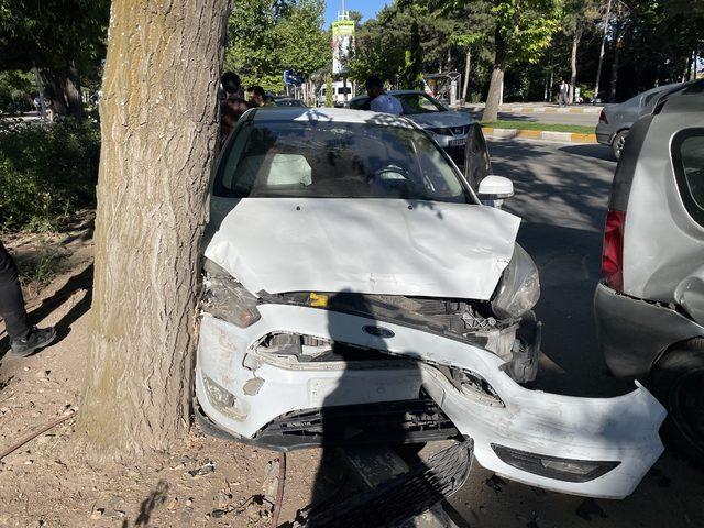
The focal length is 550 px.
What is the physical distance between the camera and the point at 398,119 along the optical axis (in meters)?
4.31

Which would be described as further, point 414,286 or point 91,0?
point 91,0

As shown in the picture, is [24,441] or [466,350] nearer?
[466,350]

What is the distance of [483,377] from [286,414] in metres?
0.87

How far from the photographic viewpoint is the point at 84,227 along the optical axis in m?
6.77

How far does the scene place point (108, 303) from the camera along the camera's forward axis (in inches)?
98.3

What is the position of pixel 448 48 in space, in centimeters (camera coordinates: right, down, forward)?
(787, -1759, 4494)

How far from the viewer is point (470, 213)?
3.13 metres

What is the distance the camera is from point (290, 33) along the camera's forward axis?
29531 millimetres

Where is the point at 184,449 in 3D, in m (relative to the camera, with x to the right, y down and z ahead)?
(-0.83, 0.92, 2.73)

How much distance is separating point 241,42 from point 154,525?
73.7 feet

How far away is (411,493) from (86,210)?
6897 mm

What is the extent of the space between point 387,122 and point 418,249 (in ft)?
5.98

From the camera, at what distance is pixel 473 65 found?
50.9 m

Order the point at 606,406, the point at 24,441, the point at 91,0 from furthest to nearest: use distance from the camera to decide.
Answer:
the point at 91,0 → the point at 24,441 → the point at 606,406

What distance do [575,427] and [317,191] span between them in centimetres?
202

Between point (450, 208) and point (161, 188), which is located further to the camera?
point (450, 208)

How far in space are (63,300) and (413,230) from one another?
3.27 metres

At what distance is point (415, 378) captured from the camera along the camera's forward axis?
241cm

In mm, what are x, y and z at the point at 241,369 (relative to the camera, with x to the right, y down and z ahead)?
(-484, 460, 2406)

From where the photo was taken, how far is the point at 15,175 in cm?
631

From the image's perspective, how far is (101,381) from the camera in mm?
2576

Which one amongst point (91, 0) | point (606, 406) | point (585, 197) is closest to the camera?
point (606, 406)
